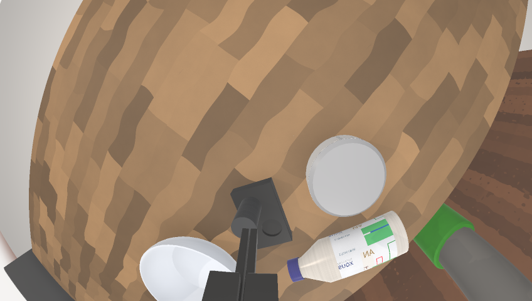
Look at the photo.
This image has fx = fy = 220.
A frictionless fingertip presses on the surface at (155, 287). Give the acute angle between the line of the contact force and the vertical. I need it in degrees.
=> 79
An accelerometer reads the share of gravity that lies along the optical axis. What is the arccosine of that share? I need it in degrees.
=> 12
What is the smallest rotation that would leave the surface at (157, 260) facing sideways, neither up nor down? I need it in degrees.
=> 30
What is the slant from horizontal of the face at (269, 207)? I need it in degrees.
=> 0
